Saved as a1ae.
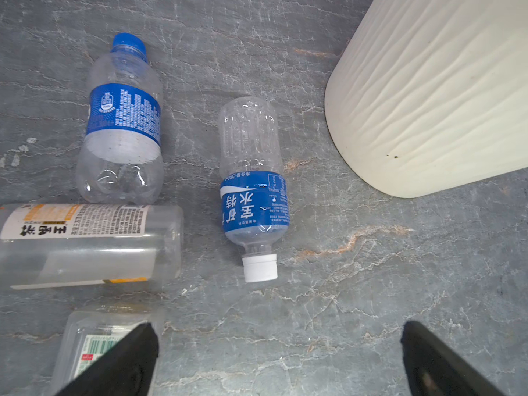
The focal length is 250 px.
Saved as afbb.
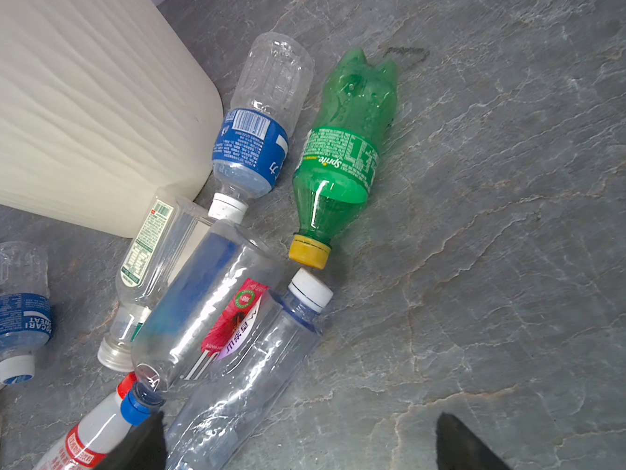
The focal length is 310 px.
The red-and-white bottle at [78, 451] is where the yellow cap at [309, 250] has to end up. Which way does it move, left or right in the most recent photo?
left
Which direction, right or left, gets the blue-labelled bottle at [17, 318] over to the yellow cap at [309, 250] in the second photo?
right
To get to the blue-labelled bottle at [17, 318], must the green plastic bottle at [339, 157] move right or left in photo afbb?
left
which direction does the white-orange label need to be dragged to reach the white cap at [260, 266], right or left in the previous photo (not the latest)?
right
